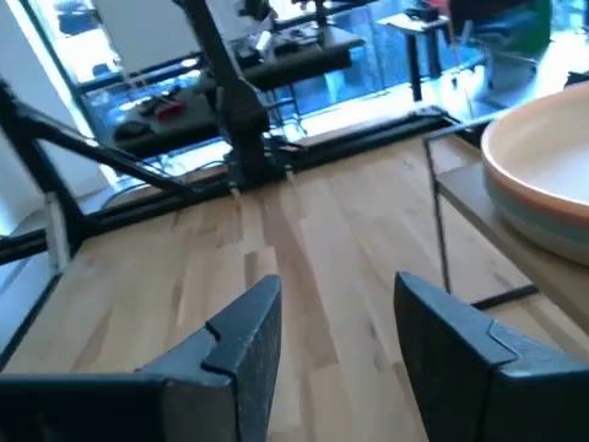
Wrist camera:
[INFO] more distant of point (545, 19) / point (125, 149): Point (545, 19).
[INFO] point (354, 155) depth from viewpoint: 30.3 inches.
[INFO] farthest of point (188, 171) and point (460, 386): Point (188, 171).
[INFO] more remote of point (216, 136) and point (7, 199): Point (7, 199).
